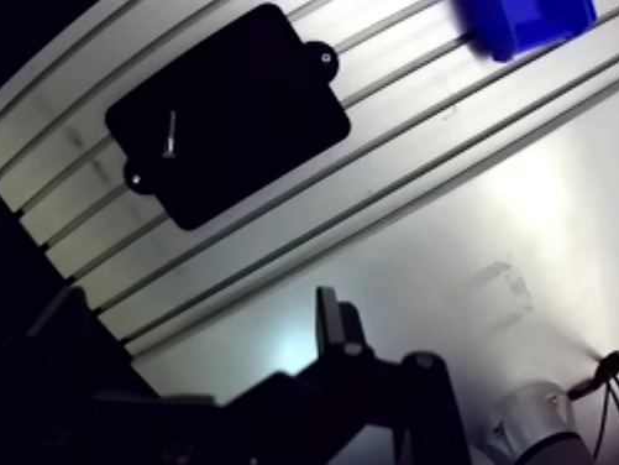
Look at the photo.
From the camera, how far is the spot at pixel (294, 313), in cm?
52.2 centimetres.
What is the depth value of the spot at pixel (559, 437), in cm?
51.3 centimetres.
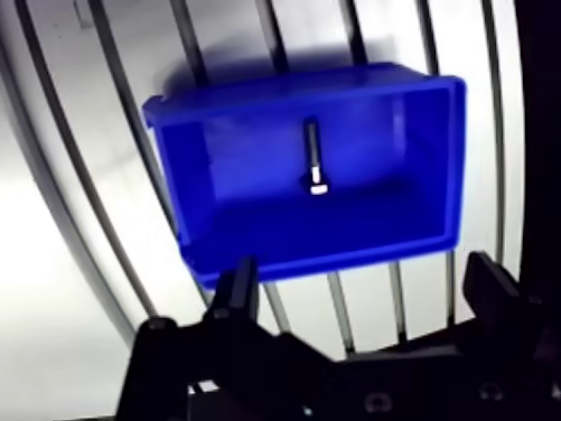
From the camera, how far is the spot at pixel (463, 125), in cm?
20.8 centimetres.
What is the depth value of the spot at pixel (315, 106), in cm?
26.9 centimetres.
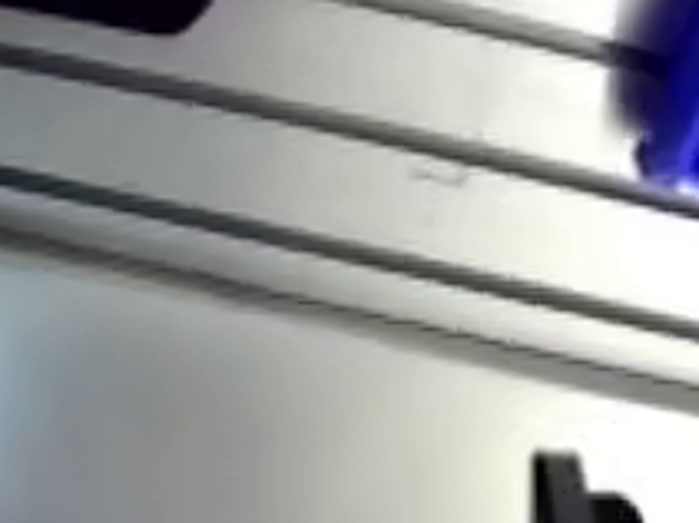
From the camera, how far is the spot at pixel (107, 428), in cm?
52.6 centimetres.
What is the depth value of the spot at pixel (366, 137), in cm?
47.4 centimetres.
